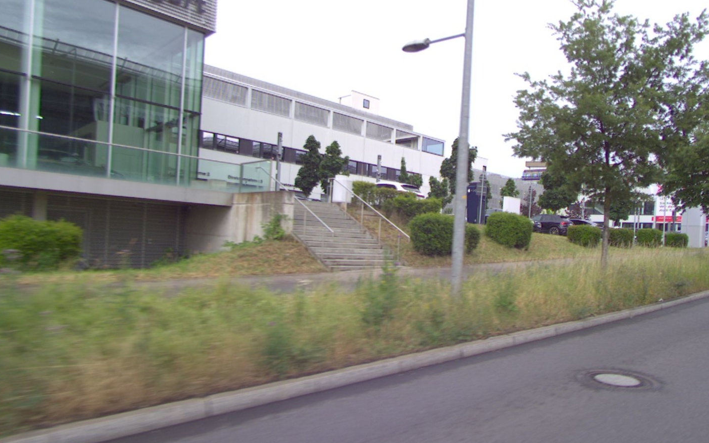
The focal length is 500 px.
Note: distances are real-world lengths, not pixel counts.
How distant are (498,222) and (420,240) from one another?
674 cm

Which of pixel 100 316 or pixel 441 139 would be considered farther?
pixel 441 139

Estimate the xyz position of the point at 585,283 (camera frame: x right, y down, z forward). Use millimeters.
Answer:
(4847, 1241, 10116)

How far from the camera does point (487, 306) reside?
7.93m

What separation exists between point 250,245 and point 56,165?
5.62 metres

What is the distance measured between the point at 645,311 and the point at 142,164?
1217 inches

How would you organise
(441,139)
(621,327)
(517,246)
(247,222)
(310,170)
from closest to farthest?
1. (621,327)
2. (247,222)
3. (517,246)
4. (310,170)
5. (441,139)

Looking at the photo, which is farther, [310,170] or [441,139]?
[441,139]

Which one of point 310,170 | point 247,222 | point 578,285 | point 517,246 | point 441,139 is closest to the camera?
point 578,285

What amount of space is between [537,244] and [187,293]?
64.9 ft

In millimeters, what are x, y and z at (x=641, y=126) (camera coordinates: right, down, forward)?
(7466, -2359, 12546)

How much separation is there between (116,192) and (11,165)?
2.54 m

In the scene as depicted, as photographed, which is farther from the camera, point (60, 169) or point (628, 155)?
point (60, 169)

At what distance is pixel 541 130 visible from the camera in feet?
39.6

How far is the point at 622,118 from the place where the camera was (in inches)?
451

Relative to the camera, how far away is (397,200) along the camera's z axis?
748 inches

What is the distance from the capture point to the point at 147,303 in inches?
240

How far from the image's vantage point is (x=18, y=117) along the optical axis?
16951 millimetres

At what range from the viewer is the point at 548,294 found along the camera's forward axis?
9009 millimetres

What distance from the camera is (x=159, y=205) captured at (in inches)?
770

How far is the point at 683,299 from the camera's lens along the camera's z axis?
11543mm

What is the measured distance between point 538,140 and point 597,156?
3.17 meters

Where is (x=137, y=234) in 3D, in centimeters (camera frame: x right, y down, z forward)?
(-810, 49, 1903)
